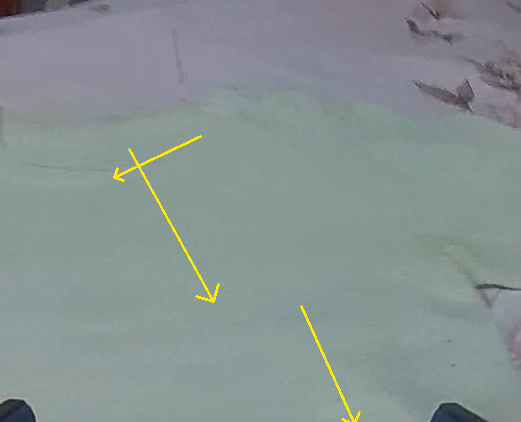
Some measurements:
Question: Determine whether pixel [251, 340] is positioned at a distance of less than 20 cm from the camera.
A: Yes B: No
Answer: B

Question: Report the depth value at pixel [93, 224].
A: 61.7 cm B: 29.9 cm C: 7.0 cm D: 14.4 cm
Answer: B

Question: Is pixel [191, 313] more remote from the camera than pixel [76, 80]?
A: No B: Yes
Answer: A

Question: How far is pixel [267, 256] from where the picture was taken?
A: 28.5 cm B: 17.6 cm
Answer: A

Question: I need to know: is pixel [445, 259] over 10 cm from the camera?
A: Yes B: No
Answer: A

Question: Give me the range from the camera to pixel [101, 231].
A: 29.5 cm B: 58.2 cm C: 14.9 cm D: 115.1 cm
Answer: A

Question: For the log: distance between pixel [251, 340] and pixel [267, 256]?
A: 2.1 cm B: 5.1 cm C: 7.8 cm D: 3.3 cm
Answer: B

